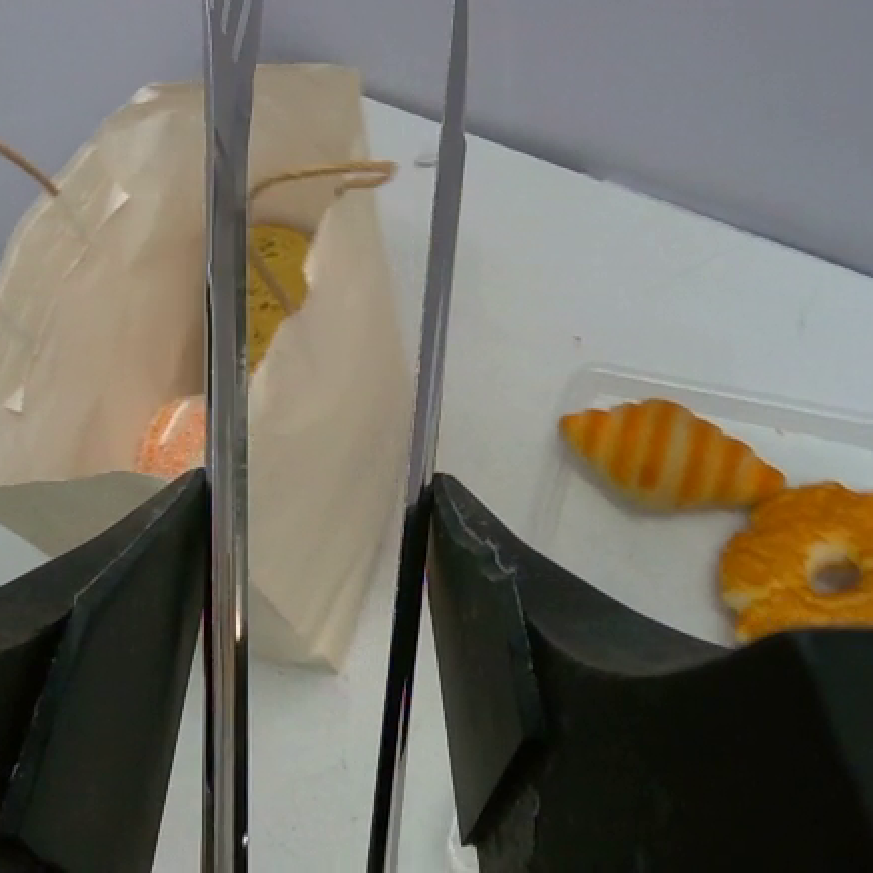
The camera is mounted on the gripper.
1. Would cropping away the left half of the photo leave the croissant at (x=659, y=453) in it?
yes
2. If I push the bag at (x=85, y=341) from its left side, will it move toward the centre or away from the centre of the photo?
toward the centre
